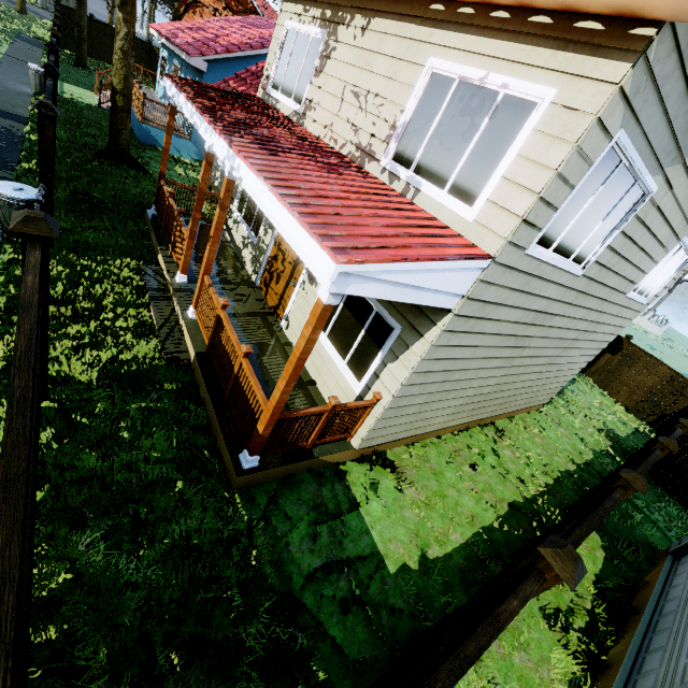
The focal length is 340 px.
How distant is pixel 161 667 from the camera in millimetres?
3018

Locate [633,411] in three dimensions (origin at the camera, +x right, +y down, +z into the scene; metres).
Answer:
(12.67, 2.94, 15.04)

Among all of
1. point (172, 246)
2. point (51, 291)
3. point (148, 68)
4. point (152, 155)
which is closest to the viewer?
point (51, 291)

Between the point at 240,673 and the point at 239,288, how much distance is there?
6.59 m

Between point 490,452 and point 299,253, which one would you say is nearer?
point 299,253

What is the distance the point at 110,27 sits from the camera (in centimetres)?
2498

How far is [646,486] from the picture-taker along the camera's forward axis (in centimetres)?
447

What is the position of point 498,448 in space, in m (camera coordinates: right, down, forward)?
(3.65, 2.48, 8.14)

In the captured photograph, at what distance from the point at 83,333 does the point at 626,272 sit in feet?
31.2

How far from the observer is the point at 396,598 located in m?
4.38

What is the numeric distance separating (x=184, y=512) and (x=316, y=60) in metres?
7.94

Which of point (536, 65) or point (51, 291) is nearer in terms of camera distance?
point (536, 65)

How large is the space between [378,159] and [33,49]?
2689 cm

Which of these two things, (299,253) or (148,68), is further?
(148,68)

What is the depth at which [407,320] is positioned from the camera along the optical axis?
4805 mm

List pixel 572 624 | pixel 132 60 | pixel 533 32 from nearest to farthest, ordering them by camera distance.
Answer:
pixel 533 32
pixel 572 624
pixel 132 60

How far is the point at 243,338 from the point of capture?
658 cm

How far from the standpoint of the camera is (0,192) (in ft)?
19.6

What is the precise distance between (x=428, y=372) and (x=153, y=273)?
238 inches

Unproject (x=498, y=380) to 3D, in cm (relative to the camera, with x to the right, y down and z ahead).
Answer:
(308, 72, 686)

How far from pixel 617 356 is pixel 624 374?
840 mm

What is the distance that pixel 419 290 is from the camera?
12.0 ft

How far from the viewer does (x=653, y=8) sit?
8.99ft
